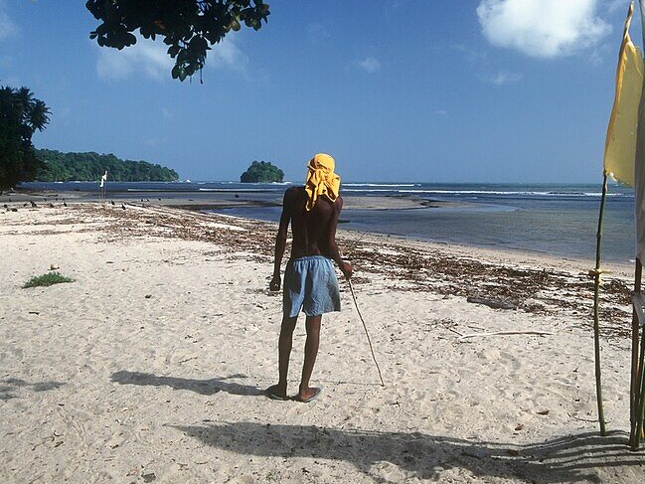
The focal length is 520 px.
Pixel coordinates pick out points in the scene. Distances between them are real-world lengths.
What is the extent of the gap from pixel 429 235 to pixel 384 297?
1355cm

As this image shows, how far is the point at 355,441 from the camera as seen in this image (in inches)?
148

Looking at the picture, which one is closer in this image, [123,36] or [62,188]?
[123,36]

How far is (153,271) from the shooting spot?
10.2m

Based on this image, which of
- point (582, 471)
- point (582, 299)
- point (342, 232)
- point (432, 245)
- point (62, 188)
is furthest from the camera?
point (62, 188)

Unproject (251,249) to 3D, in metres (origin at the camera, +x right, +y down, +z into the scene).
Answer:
(-1.69, 0.15, 13.39)

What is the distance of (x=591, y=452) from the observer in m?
3.13

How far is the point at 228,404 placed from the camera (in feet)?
14.7

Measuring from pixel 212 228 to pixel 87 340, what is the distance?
44.8 ft

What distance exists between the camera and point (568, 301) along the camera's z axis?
305 inches

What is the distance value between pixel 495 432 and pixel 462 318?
321cm

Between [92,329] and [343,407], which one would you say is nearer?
[343,407]

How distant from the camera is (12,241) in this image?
1473 centimetres

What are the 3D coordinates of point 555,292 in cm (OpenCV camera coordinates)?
(392, 85, 838)

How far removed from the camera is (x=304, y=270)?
425 cm

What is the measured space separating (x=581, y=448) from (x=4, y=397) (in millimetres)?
4502

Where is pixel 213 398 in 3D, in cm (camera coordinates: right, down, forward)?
(-89, 129, 464)

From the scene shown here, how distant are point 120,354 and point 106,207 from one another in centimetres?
2648

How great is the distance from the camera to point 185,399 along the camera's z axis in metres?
4.64

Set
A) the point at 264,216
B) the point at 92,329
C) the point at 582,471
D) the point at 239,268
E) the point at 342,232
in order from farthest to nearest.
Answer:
the point at 264,216 → the point at 342,232 → the point at 239,268 → the point at 92,329 → the point at 582,471

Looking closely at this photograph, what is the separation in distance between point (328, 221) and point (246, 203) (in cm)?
4328

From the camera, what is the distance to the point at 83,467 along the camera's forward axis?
358cm

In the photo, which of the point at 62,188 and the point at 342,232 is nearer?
the point at 342,232
